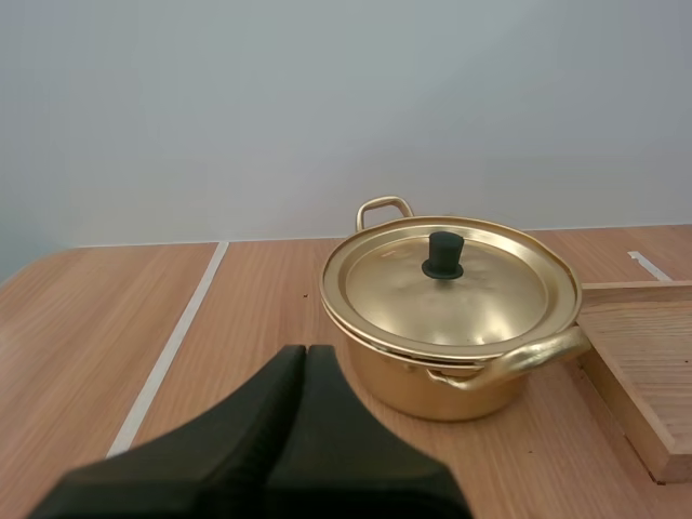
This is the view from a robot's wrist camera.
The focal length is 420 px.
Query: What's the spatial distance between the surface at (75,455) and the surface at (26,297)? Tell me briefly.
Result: Somewhere around 24 cm.
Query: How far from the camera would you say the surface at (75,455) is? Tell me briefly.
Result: Around 26 cm.
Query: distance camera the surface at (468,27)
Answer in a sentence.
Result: I'd say 39 cm.
